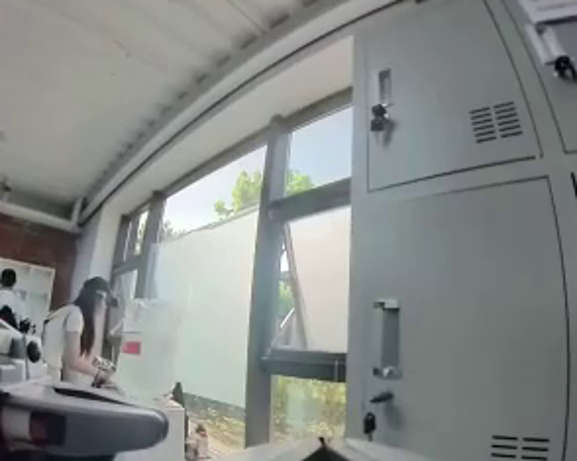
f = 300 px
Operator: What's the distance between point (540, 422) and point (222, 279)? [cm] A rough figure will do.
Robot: approximately 187 centimeters
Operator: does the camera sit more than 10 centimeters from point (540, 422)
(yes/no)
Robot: yes
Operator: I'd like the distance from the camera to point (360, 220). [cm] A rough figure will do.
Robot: approximately 46 centimeters
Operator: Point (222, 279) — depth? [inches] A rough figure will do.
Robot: approximately 76 inches
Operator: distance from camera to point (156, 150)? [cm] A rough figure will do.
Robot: approximately 257 centimeters
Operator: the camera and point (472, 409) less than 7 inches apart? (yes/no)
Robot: no
